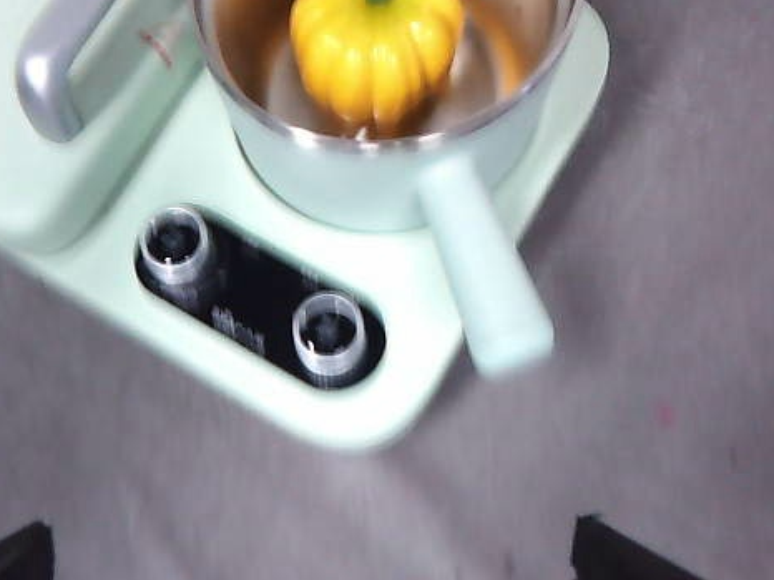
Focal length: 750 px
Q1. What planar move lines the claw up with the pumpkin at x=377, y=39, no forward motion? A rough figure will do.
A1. right 3 centimeters; up 9 centimeters

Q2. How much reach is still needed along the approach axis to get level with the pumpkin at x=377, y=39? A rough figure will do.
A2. 25 centimeters

